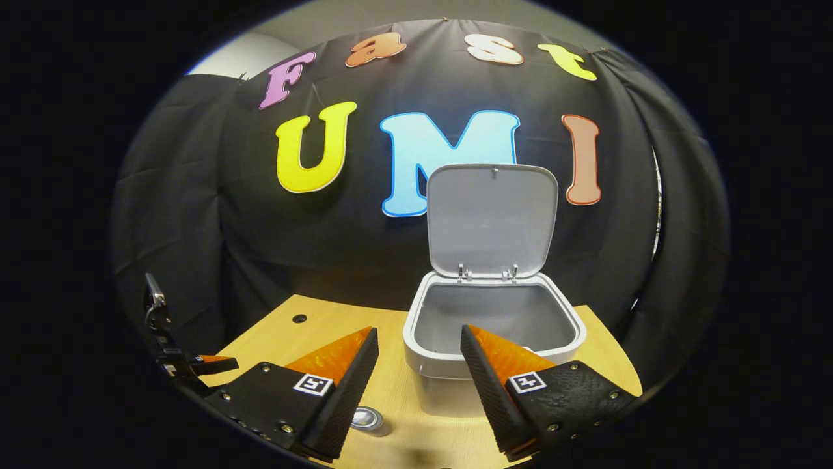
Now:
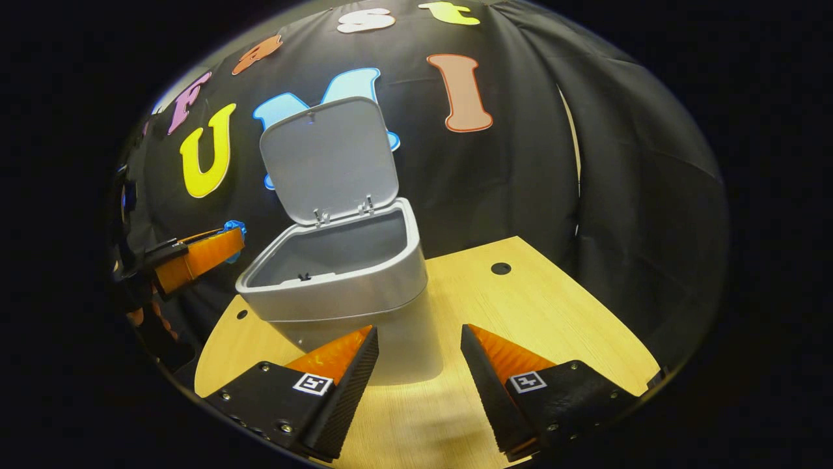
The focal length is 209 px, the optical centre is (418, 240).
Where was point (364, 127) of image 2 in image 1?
[538, 201]
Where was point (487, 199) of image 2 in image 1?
[577, 269]
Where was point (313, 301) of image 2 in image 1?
hidden
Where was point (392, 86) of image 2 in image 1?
[530, 142]
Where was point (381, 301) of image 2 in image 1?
hidden
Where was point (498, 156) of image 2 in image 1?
[597, 230]
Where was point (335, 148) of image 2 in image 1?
[506, 214]
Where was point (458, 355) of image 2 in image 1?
hidden
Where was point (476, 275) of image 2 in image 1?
hidden
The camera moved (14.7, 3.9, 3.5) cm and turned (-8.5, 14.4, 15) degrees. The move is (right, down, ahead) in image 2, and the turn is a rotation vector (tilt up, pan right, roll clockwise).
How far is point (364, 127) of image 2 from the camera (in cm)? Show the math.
In image 1: (538, 201)
Lens distortion: too large to triangulate
Depth ~ 23.3 cm
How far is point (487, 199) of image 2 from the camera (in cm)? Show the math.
In image 1: (577, 269)
Lens distortion: too large to triangulate
Depth ~ 56.4 cm
